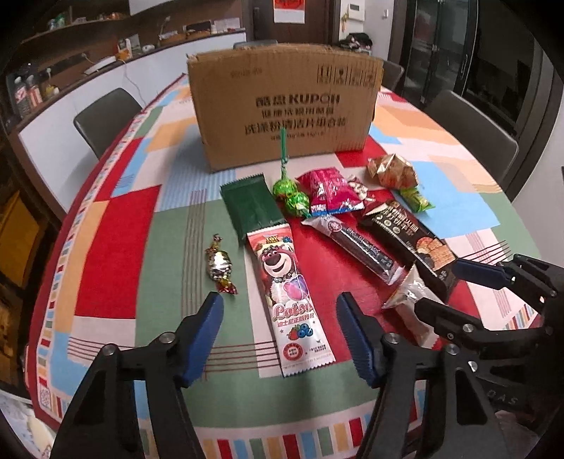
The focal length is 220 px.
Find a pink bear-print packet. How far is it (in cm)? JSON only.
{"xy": [287, 293], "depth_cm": 16.5}
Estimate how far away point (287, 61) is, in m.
0.168
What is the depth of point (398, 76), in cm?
57.0
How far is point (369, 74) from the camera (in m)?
0.191
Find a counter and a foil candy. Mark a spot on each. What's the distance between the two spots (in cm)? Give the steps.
Counter: pixel (116, 261), depth ≈ 19.3 cm
Foil candy: pixel (220, 264), depth ≈ 17.5 cm
Offset across the image ≈ 13.5 cm
Depth offset = 19.3 - 17.5 = 1.8 cm
Total distance = √(offset across the image² + depth offset²) = √(13.5² + 1.8²) = 13.6 cm
